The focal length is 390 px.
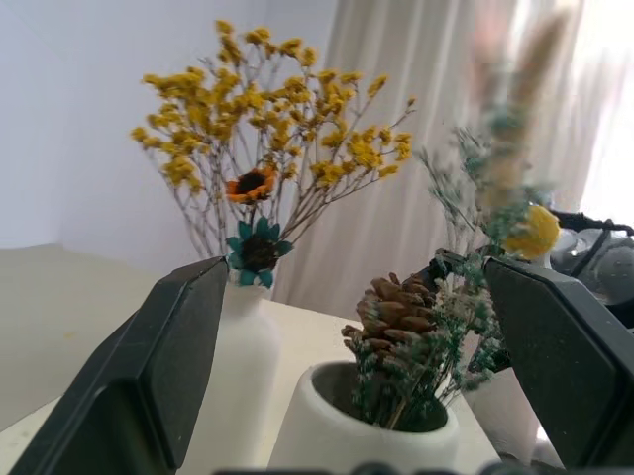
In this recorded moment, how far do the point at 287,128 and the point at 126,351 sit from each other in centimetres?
21.6

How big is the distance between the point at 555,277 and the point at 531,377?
0.069ft

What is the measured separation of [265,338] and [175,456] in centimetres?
20.9

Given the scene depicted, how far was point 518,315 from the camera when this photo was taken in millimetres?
86

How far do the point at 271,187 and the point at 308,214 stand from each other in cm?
3.3

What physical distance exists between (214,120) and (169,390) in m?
0.214

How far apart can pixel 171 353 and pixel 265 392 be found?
0.239 m

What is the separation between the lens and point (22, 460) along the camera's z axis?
0.049m

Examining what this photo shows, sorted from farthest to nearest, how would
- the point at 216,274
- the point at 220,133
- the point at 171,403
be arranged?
the point at 220,133, the point at 216,274, the point at 171,403

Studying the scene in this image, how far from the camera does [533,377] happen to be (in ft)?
0.258

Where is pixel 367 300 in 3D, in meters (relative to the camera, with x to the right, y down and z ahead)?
(0.022, 0.027, 0.174)

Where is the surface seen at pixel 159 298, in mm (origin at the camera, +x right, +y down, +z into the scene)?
(-29, 11, 73)

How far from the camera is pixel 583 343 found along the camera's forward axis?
67 millimetres

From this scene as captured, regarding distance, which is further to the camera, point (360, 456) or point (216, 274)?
point (360, 456)

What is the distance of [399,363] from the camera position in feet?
0.510

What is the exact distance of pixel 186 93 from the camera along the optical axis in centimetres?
24.5

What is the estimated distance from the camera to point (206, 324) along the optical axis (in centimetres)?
8.5

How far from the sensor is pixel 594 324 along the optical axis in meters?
0.067

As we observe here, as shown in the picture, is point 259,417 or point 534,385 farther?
point 259,417

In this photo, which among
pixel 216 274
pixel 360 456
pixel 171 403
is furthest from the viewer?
pixel 360 456

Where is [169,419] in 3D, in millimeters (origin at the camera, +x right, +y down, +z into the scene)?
(-25, 31, 66)

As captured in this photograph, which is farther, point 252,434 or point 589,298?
point 252,434

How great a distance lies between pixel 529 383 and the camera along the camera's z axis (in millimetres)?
79
